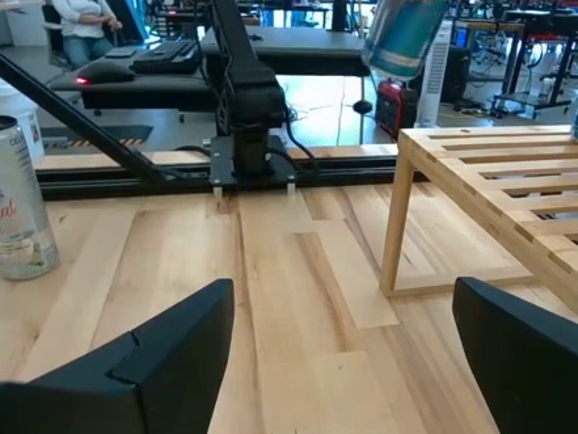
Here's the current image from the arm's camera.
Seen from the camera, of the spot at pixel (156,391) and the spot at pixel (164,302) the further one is the spot at pixel (164,302).
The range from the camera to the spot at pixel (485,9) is 167 inches.
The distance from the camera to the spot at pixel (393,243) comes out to 16 inches.
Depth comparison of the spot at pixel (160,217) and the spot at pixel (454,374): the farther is the spot at pixel (160,217).
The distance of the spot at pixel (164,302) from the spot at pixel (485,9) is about 193 inches.
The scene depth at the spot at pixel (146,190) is 24 inches.
